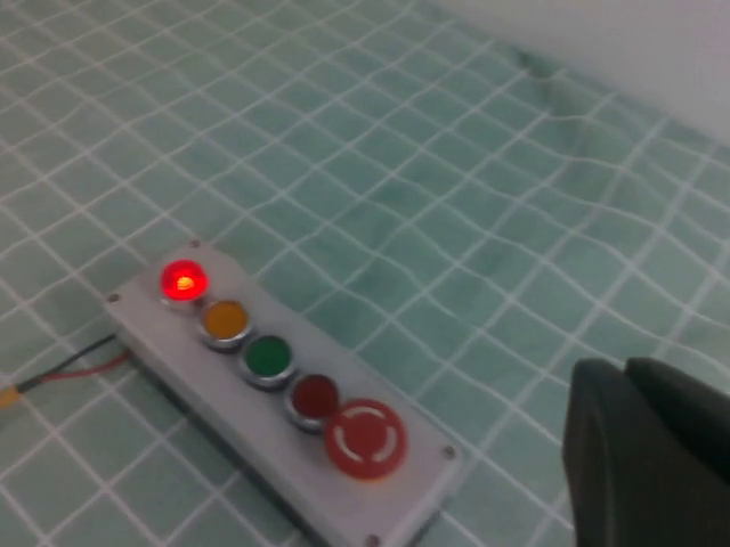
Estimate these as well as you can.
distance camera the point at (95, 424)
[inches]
~16.3 inches.
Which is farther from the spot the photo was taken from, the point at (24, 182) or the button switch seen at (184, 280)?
The point at (24, 182).
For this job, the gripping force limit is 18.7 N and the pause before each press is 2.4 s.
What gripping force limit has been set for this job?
18.7 N
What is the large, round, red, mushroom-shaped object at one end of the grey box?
An emergency stop button
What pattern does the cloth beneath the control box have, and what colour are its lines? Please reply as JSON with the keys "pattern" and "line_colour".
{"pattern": "grid", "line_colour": "white"}
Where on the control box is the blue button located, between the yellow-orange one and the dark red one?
That button is green, not blue.
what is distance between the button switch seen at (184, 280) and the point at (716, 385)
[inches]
~13.3 inches.
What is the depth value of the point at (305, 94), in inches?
~24.6 inches.
